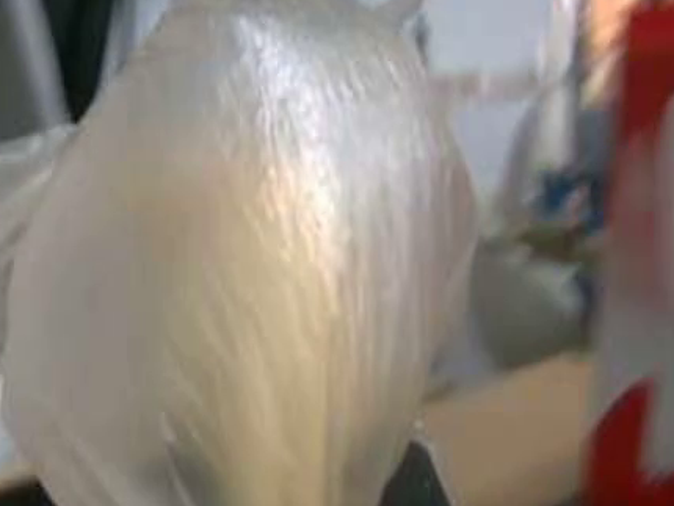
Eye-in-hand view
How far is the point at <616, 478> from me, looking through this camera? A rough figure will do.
That's 50 cm.
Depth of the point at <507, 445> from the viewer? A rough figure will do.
62 cm from the camera.
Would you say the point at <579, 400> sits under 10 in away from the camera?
No.
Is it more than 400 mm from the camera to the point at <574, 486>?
Yes.
